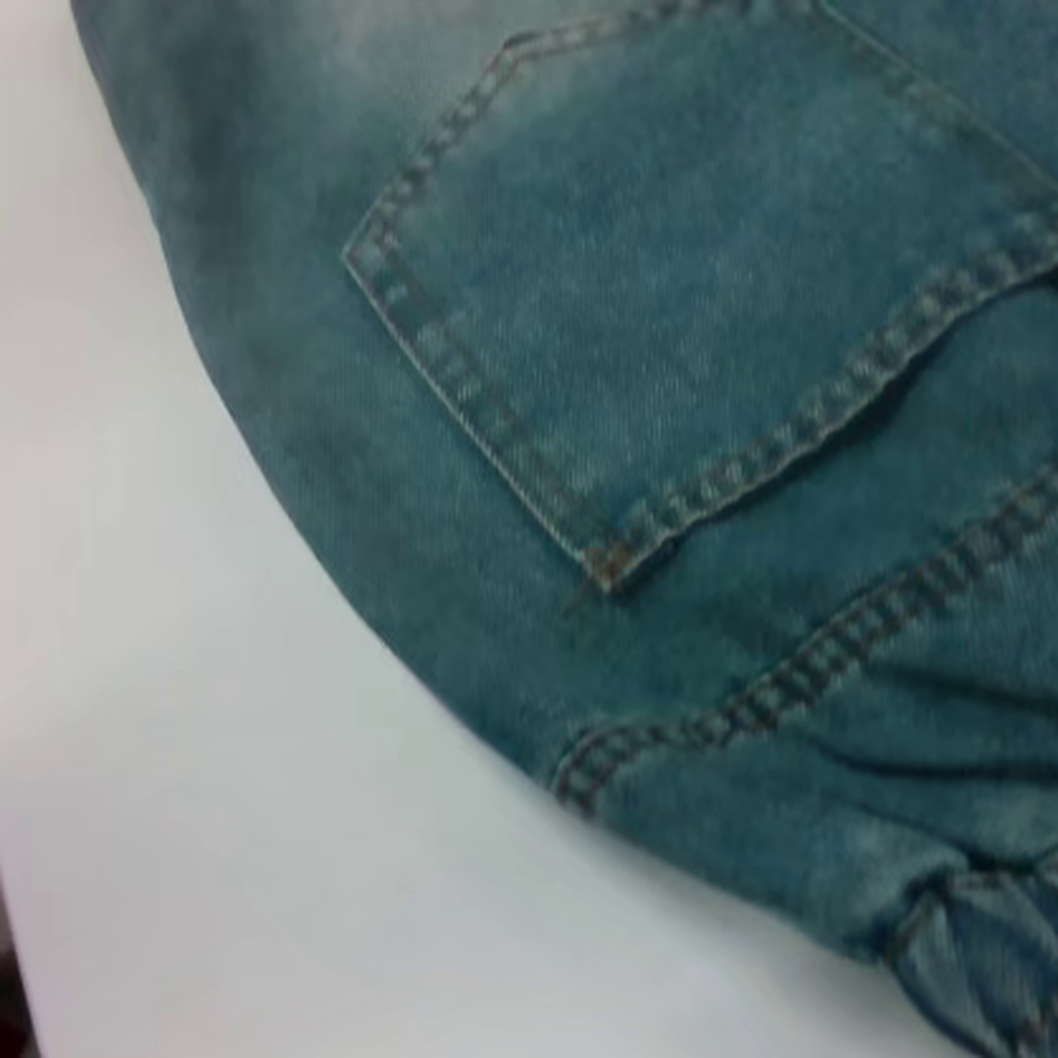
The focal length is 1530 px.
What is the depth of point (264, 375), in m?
0.344
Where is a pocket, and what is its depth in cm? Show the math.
Location: (694, 221)
Opposite edges: (443, 401), (912, 70)
Span in pixels = √((912 - 443)² + (401 - 70)²) = 574 px
True span ≈ 12.7 cm
Distance from the camera = focal length × true span / span in pixels = 1530 × 12.7 / 574 = 33.9 cm
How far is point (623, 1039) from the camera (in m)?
0.250
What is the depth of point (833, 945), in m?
0.245
